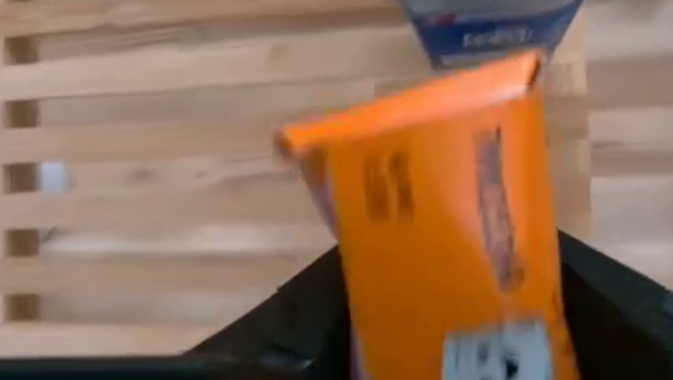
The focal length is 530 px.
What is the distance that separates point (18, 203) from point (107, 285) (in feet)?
0.17

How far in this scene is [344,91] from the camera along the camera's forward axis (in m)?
0.20

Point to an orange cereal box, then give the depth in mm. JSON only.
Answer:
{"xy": [454, 270], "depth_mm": 68}

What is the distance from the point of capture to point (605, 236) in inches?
12.77

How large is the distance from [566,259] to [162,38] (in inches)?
7.44

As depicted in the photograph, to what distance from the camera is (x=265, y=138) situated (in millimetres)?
207

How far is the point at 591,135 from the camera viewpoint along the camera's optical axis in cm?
32.5

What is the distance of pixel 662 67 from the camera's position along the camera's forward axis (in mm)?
310

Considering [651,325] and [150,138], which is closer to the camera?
[651,325]

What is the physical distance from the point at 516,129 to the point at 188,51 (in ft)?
0.58

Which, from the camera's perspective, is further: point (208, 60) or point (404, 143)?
point (208, 60)

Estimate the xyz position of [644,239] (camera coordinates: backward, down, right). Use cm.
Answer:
(-31.7, 3.3, 19.8)

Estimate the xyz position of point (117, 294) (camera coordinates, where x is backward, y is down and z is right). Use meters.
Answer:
(-0.228, 0.041, -0.087)

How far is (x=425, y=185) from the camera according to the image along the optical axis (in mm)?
68

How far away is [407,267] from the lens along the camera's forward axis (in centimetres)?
6.9

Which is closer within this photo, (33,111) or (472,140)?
(472,140)

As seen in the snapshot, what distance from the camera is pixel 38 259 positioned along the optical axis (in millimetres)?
239

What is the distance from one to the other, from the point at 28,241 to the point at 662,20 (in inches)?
14.57
